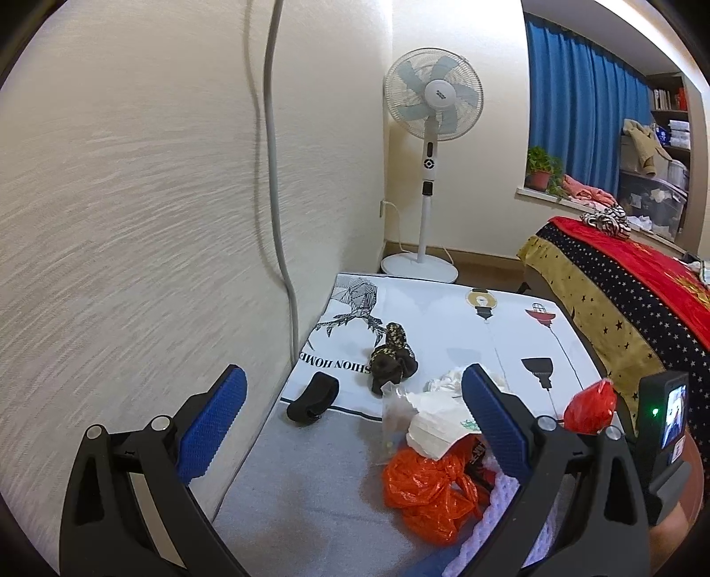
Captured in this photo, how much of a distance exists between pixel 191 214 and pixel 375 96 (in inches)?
34.49

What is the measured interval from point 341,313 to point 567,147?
2.397 metres

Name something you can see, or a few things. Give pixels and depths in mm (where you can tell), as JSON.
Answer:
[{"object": "black band", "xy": [313, 397]}, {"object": "wall", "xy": [133, 222], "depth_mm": 102}, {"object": "orange plastic bag", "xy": [426, 493], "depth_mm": 166}, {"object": "printed sheet", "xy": [444, 320], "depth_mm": 449}, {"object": "dark patterned cloth", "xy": [391, 360], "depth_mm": 311}, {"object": "starred blanket", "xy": [621, 302]}]

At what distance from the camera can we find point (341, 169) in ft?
1.598

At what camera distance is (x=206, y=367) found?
0.176 meters

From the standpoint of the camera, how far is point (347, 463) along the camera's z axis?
22.8 cm

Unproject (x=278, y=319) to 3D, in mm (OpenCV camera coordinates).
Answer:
(-88, 33, 300)

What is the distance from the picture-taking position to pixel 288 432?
0.255 meters

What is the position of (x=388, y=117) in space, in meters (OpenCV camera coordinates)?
(0.170, -0.888, 1.199)

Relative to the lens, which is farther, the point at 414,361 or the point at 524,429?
the point at 414,361

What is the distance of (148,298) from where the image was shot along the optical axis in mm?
119

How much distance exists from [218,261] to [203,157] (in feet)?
0.252

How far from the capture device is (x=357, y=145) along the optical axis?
0.589 meters

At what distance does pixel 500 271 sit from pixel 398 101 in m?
1.097

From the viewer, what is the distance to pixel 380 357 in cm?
31.2

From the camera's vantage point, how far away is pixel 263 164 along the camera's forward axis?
220 mm

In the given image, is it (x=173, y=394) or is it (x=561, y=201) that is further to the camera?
(x=561, y=201)

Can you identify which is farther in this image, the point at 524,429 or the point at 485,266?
the point at 485,266
